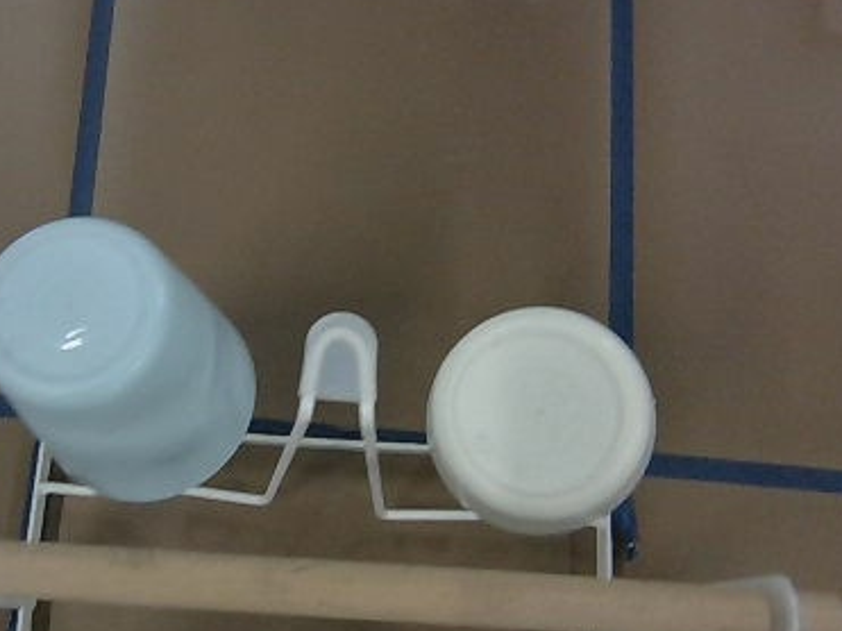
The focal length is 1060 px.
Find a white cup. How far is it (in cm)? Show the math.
Location: (105, 348)
Edges: (35, 432), (192, 283)
Apparent size = √((192 − 35)² + (432 − 283)²) = 216 px
Physical size ≈ 6.1 cm
Depth = focal length × physical size / apparent size = 1060 × 6.1 / 216 = 29.9 cm
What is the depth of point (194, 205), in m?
0.463
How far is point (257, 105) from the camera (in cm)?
47.3
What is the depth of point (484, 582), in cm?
25.1
